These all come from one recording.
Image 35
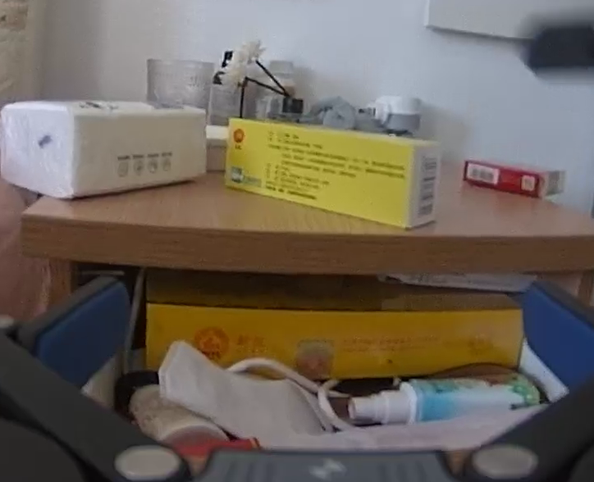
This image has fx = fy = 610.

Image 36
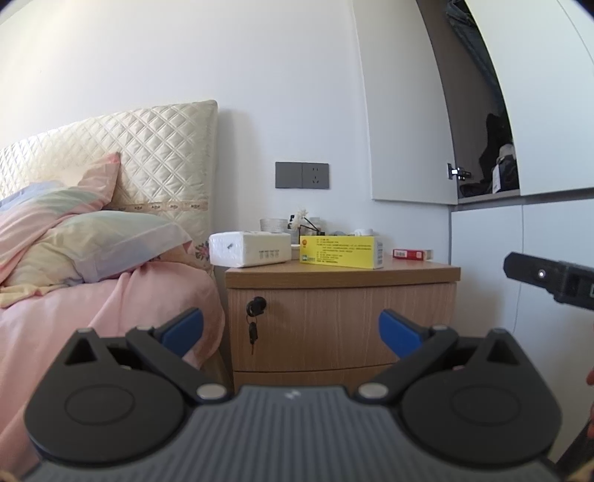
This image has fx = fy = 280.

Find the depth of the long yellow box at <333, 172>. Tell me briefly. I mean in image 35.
I'd estimate 15.5 in.
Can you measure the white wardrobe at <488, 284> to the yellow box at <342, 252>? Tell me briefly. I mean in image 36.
I get 22.6 in.
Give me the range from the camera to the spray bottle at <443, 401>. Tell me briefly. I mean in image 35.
The camera is 14.8 in from the spray bottle at <443, 401>.
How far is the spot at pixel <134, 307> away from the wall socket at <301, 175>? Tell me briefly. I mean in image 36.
roughly 26.4 in
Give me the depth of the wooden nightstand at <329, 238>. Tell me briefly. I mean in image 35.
Depth: 13.7 in.
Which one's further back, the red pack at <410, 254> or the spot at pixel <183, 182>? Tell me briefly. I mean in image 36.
Farther: the spot at pixel <183, 182>
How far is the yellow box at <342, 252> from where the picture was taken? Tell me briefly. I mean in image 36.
Roughly 18.2 in from the viewpoint.
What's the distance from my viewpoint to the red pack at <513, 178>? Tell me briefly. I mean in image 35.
About 20.4 in.
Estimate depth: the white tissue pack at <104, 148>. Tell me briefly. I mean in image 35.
Roughly 14.7 in.
